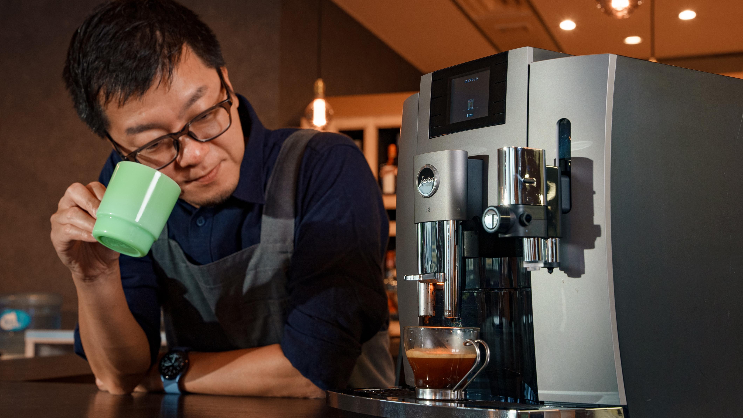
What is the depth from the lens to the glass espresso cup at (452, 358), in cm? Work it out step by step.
Opposite edges: (405, 355), (490, 355)
Actual span across the view ≈ 8.5 cm
Span in the image = 490 - 405 = 85 px
Focal length ≈ 640 px
Depth = focal length * actual span / span in the image = 640 * 8.5 / 85 = 64.0 cm
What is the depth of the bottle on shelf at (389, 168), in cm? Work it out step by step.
Opposite edges: (389, 144), (389, 194)
Actual span across the view ≈ 27.2 cm
Span in the image = 194 - 144 = 50 px
Depth = focal length * actual span / span in the image = 640 * 27.2 / 50 = 348.2 cm
